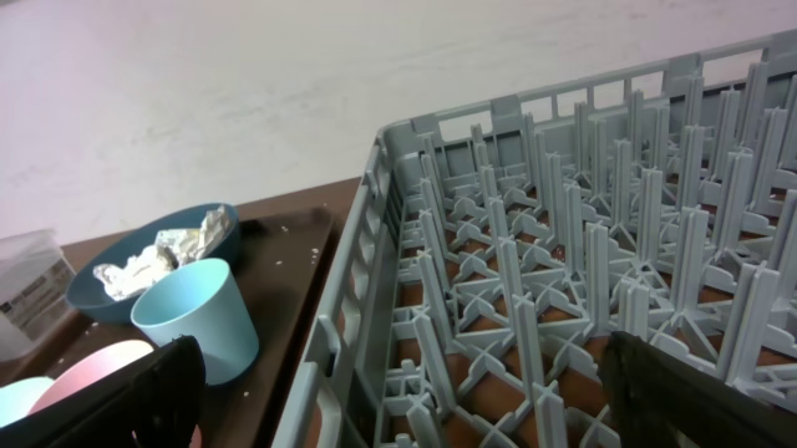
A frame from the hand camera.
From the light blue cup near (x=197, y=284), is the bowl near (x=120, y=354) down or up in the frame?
down
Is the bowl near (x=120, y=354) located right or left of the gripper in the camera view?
left
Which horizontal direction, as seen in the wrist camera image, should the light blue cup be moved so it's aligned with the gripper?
right
